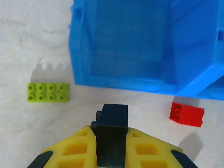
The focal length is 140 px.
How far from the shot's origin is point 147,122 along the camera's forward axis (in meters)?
0.24

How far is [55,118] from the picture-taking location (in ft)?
0.76

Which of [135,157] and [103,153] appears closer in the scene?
[135,157]

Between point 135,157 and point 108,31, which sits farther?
point 108,31

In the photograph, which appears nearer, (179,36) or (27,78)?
(179,36)

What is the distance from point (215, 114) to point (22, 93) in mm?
348

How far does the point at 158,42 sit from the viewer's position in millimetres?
243

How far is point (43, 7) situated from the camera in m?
0.23

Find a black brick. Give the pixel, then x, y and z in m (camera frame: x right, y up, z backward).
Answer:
[112,119], at (0.002, -0.022, -0.088)

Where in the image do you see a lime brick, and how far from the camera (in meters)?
[47, 92], 0.220 meters

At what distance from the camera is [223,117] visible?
0.26 m

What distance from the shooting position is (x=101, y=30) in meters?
0.23

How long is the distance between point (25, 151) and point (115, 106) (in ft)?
0.69

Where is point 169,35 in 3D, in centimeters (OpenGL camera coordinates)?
(10.0, 8.2, -23.1)

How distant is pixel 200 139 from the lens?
25.4cm

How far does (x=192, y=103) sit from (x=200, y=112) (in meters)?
0.03

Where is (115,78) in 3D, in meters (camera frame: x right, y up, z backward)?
(0.007, 0.008, -0.184)

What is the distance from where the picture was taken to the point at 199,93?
0.633 ft

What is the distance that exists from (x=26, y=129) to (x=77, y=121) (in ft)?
0.28
